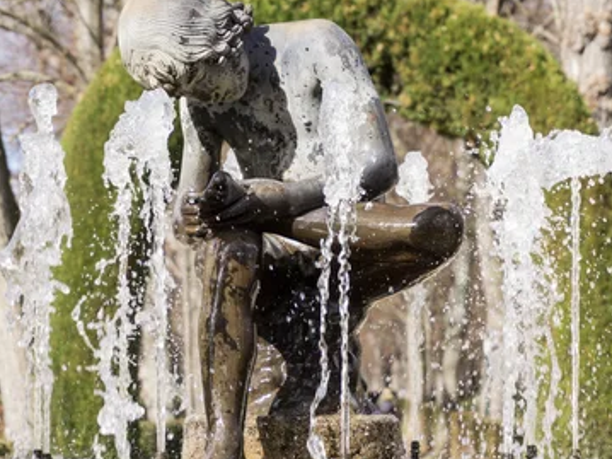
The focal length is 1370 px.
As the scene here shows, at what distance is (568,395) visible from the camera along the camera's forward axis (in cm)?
1021

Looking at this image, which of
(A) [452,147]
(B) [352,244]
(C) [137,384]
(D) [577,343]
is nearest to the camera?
(B) [352,244]

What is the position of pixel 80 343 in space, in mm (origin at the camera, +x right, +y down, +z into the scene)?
(-1758, 893, 10685)

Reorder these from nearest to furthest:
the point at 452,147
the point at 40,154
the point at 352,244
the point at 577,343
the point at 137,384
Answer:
1. the point at 352,244
2. the point at 40,154
3. the point at 577,343
4. the point at 137,384
5. the point at 452,147

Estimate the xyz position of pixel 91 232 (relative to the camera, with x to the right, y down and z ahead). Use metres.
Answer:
(-1.68, 0.03, 10.71)

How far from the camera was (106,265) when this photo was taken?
1062 centimetres

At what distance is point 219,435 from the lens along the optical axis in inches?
149

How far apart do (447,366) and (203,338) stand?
1640cm

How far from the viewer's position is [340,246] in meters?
3.99

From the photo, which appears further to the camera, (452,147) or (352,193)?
(452,147)

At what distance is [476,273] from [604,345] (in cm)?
942

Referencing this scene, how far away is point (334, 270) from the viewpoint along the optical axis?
414 cm

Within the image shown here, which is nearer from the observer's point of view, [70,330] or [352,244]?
[352,244]

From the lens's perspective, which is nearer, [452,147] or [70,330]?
[70,330]

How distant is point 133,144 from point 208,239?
2.96 metres

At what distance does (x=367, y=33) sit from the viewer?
1131cm

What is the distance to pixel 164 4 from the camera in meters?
3.85

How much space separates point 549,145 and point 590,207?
2.29ft

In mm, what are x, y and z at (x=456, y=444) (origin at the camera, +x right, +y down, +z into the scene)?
(1383, 1980, 12550)

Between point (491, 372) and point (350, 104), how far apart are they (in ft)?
41.1

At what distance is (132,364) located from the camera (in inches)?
438

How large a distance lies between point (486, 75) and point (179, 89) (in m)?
7.43

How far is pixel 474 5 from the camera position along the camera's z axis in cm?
1128
